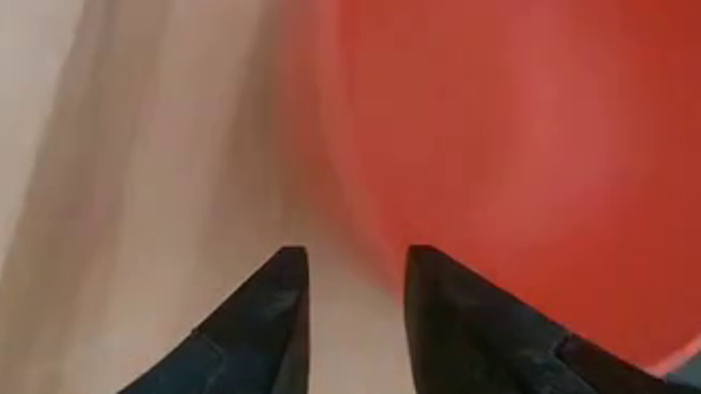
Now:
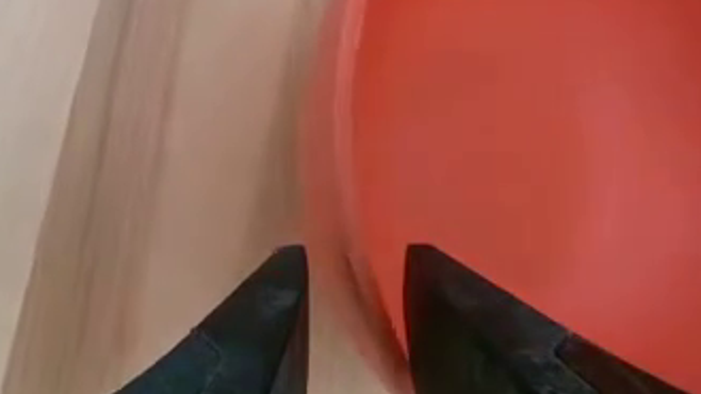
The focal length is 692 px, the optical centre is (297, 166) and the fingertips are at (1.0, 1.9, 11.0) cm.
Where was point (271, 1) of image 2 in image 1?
out of view
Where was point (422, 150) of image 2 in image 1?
[376, 87]
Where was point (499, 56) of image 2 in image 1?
[447, 8]
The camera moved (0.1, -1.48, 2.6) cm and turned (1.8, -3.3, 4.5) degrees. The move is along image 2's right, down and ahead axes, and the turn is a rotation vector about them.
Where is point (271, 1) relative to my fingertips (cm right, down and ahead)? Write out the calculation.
Match in image 1: out of view, so can't triangulate
Estimated depth ≈ 17.1 cm
Right of the camera = (x - centre x) · depth / focal length = (271 - 297) · 17.1 / 692 = -0.6 cm
Down from the camera = (y - centre y) · depth / focal length = (1 - 166) · 17.1 / 692 = -4.1 cm
Offset = (right, down, depth) - fingertips = (-0.6, -4.1, 17.1) - (1.0, 1.9, 11.0) = (-1.6, -6.0, 6.1) cm
If I closed now, would that point be between the fingertips? no
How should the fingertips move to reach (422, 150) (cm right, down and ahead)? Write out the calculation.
Match in image 1: (376, 87)
Lens distortion: small
Without the rotation = (376, 87) rotated by (-1.8, 3.3, -4.5) degrees = (411, 101)
Disparity in y = 101 - 150 = -49 px
Pixels from centre = 101 - 166 = -65 px
Depth = (focal length · move down - pixels from centre · move ahead) / disparity = (692 · (-1.48) - (-65) · 2.6) / (-49) = (-1024.16 - (-169)) / (-49) = -855.16 / (-49) = 17.5 cm
Right of the camera = (x - centre x) · depth / focal length = (422 - 297) · 17.5 / 692 = 3.2 cm
Down from the camera = (y - centre y) · depth / focal length = (150 - 166) · 17.5 / 692 = -0.4 cm
Offset = (right, down, depth) - fingertips = (3.2, -0.4, 17.5) - (1.0, 1.9, 11.0) = (2.2, -2.3, 6.5) cm
If I closed now, would that point be between the fingertips? no
